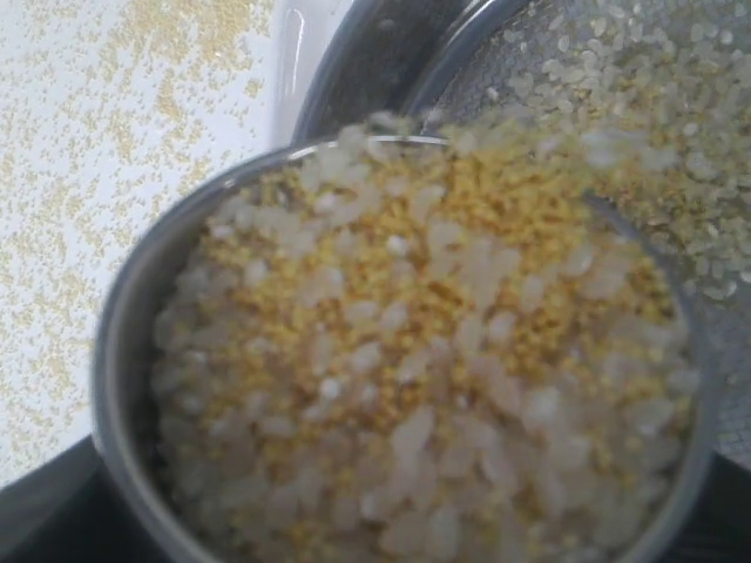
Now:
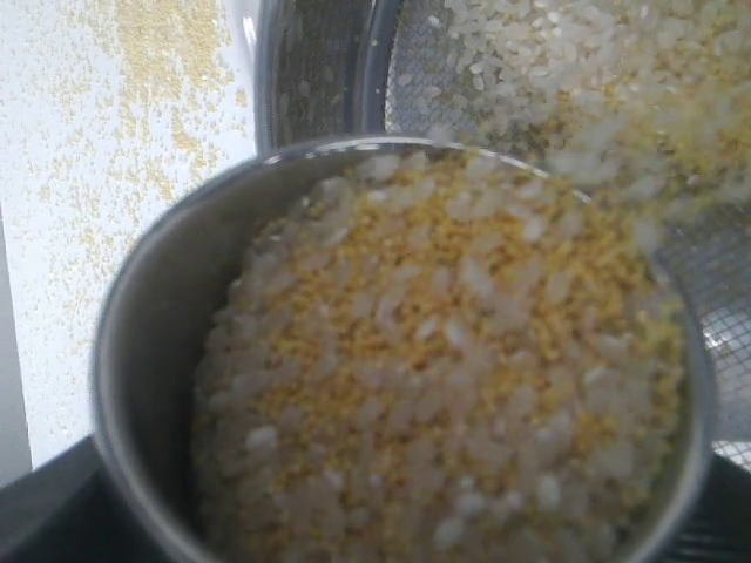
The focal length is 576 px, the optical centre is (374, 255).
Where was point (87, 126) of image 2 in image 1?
[55, 51]
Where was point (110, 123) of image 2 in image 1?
[86, 59]
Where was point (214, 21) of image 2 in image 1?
[251, 6]
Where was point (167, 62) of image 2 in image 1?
[180, 24]
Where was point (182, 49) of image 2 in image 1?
[203, 18]
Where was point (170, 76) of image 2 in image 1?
[178, 39]
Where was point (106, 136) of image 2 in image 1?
[74, 70]
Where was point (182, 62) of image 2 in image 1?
[198, 30]
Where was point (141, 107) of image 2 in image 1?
[131, 56]
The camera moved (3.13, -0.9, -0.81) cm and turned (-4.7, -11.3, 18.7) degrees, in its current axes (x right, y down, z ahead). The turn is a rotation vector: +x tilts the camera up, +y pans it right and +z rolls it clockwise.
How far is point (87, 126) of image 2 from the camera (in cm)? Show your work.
In image 1: (55, 51)
Lens distortion: small
Without the rotation = (55, 51) rotated by (4.7, 11.3, -18.7) degrees = (132, 108)
Disparity in x = 132 − 87 = 45 px
Pixels from centre = 132 − 374 = -242 px
Depth = (focal length × move right − pixels from centre × move ahead) ÷ disparity = (576 × 3.13 − (-242) × (-0.81)) ÷ 45 = (1802.88 − 196.02) ÷ 45 = 1606.86 ÷ 45 = 35.7 cm
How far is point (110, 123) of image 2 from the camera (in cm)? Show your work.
In image 1: (86, 59)
Lens distortion: small
Without the rotation = (86, 59) rotated by (4.7, 11.3, -18.7) degrees = (160, 105)
Disparity in x = 160 − 110 = 50 px
Pixels from centre = 160 − 374 = -214 px
Depth = (focal length × move right − pixels from centre × move ahead) ÷ disparity = (576 × 3.13 − (-214) × (-0.81)) ÷ 50 = (1802.88 − 173.34) ÷ 50 = 1629.54 ÷ 50 = 32.6 cm
